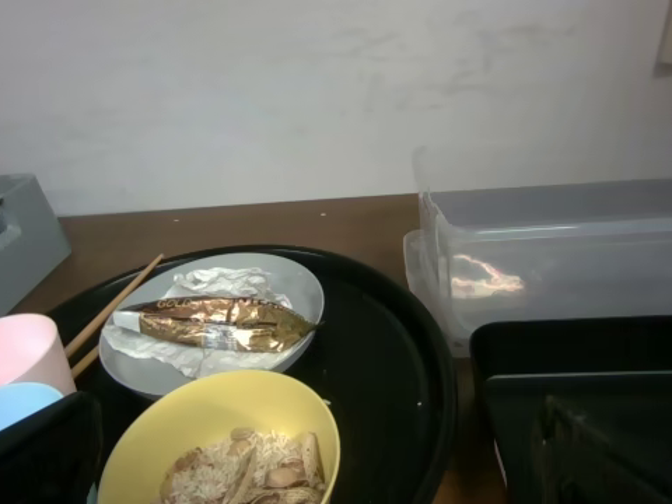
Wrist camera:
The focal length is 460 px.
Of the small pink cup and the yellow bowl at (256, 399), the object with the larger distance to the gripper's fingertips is the small pink cup.
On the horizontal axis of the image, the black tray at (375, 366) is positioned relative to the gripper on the right.
